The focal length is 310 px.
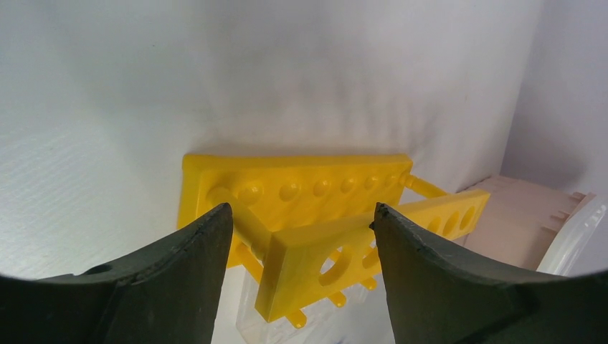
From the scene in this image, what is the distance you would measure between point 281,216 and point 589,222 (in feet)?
1.456

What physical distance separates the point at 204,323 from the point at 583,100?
59.5cm

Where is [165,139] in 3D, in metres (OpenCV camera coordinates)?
(-0.073, -0.018, 0.159)

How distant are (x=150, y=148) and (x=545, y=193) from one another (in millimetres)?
562

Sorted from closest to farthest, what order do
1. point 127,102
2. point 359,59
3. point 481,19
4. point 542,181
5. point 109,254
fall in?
point 127,102
point 109,254
point 359,59
point 481,19
point 542,181

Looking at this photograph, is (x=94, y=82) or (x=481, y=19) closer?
(x=94, y=82)

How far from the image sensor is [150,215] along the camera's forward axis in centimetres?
17.0

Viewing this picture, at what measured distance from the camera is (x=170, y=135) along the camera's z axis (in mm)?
160

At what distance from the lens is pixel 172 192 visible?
174mm

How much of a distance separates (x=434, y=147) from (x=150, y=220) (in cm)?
31.6

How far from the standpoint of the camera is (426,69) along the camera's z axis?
11.50 inches

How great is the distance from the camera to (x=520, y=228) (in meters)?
0.399

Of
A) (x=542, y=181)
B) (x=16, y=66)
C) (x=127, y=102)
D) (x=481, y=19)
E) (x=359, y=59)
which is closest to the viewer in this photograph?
(x=16, y=66)

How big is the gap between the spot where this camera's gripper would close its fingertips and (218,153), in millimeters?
67

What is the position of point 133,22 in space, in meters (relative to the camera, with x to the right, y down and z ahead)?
(-0.074, -0.065, 0.131)

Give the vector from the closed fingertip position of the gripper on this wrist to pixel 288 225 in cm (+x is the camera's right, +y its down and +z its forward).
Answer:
(-1.0, 1.9, 6.7)

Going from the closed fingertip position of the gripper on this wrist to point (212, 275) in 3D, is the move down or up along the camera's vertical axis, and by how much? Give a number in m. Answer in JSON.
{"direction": "down", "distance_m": 0.021}

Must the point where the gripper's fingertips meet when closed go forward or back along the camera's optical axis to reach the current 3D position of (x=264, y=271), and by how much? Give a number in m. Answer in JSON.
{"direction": "back", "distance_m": 0.025}

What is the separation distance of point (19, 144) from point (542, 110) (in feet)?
2.118

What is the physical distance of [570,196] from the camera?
1.550ft

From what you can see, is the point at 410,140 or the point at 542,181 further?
the point at 542,181

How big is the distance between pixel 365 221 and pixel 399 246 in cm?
4.6

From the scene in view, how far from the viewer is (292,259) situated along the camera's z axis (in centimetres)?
12.1

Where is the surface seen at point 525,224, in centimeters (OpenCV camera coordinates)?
(28.5, 6.7, 39.6)

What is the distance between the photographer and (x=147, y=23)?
134 millimetres

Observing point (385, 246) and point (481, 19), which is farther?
point (481, 19)

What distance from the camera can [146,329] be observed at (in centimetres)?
6.9
